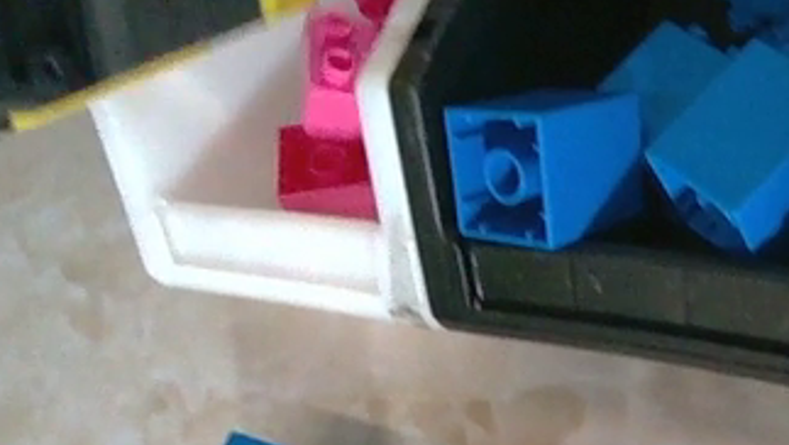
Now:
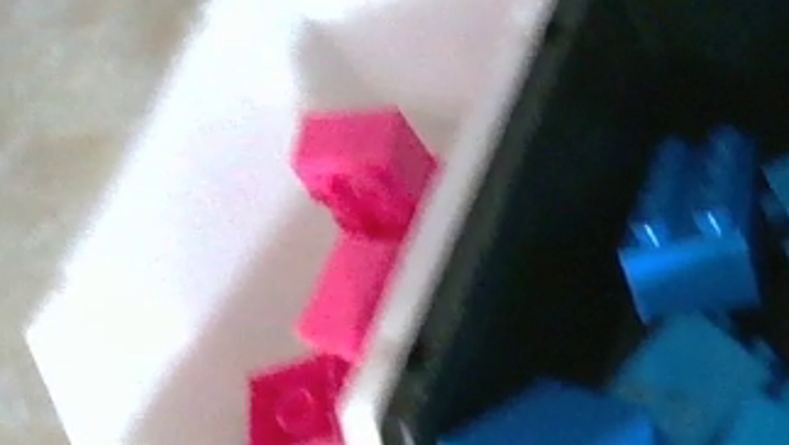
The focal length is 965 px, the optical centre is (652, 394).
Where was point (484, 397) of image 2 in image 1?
[485, 85]
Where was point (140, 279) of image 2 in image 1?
hidden
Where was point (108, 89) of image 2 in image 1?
out of view
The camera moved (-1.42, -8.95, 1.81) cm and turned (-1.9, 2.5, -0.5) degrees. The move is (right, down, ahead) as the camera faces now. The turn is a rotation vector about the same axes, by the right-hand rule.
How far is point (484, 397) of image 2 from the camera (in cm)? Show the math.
Same point in image 1: (485, 85)
Lens distortion: small
Corrected for the turn = (485, 85) rotated by (1.9, -2.5, 0.5) degrees = (442, 45)
Parallax in y = 45 - 397 = -352 px
Pixels from centre = 45 - 394 = -349 px
Depth = (focal length · move down - pixels from centre · move ahead) / parallax = (965 · (-8.95) - (-349) · 1.81) / (-352) = (-8636.75 - (-631.69)) / (-352) = -8005.06 / (-352) = 22.7 cm
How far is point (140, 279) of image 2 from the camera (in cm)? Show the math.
Same point in image 1: hidden, so can't triangulate
Depth by eye ≈ 27.8 cm
